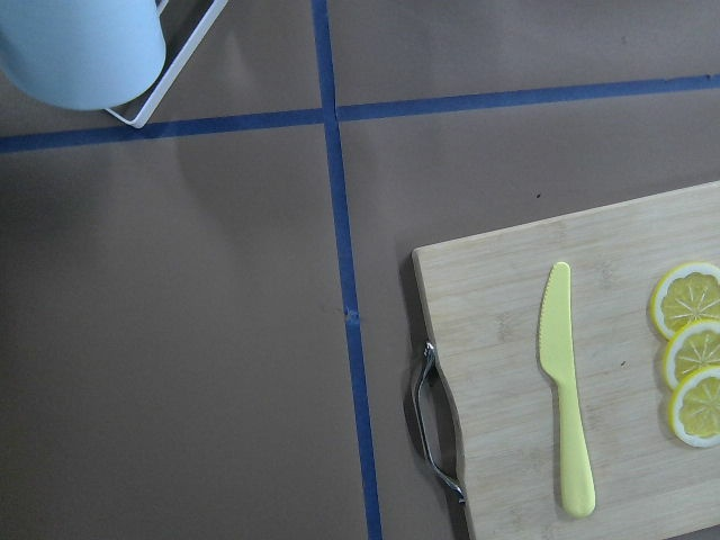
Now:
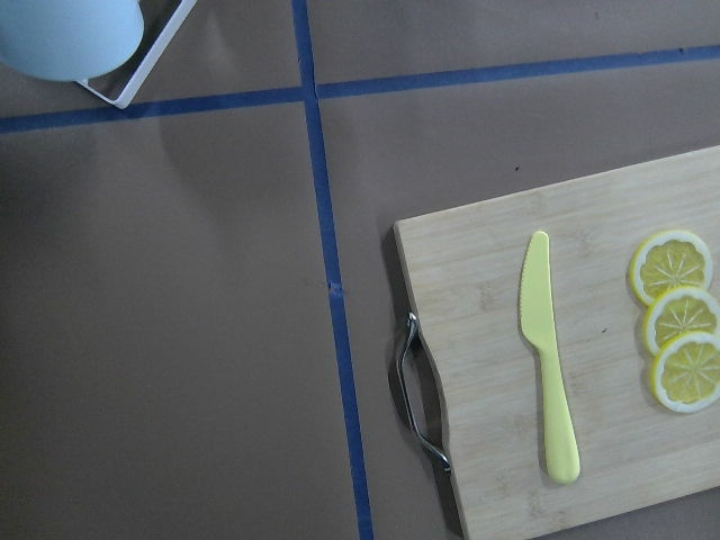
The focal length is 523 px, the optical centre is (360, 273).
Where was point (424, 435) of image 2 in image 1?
[438, 466]
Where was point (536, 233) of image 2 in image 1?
[557, 264]
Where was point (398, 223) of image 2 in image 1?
[417, 250]
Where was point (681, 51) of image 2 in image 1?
[708, 77]
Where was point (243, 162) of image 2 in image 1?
[260, 185]
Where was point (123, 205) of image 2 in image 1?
[137, 227]
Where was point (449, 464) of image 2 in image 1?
[463, 495]
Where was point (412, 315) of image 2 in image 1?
[429, 345]
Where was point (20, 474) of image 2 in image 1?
[28, 497]
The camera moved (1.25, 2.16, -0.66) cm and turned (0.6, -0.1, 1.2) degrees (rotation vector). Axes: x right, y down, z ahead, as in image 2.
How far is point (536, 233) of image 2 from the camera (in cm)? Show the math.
Same point in image 1: (557, 264)
Lens distortion: small
Corrected for the turn = (557, 264) rotated by (-0.6, 0.1, -1.2) degrees = (558, 265)
Disparity in y = 265 − 233 = 32 px
Pixels from centre = 265 − 273 = -8 px
Depth = (focal length × move down − pixels from centre × move ahead) ÷ disparity = (523 × 2.16 − (-8) × (-0.66)) ÷ 32 = (1129.68 − 5.28) ÷ 32 = 1124.4 ÷ 32 = 35.1 cm
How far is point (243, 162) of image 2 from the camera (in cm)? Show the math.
Same point in image 1: (260, 185)
Lens distortion: small
Corrected for the turn = (260, 185) rotated by (-0.6, 0.1, -1.2) degrees = (259, 193)
Disparity in y = 193 − 162 = 31 px
Pixels from centre = 193 − 273 = -80 px
Depth = (focal length × move down − pixels from centre × move ahead) ÷ disparity = (523 × 2.16 − (-80) × (-0.66)) ÷ 31 = (1129.68 − 52.8) ÷ 31 = 1076.88 ÷ 31 = 34.7 cm
